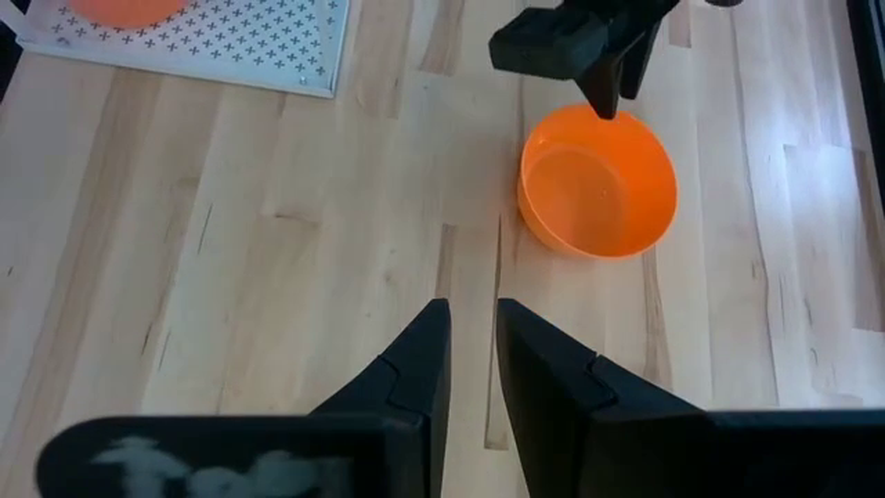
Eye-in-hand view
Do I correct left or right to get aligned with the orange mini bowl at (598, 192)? right
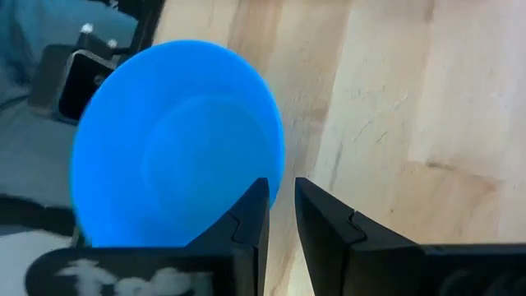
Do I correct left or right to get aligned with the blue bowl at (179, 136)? left
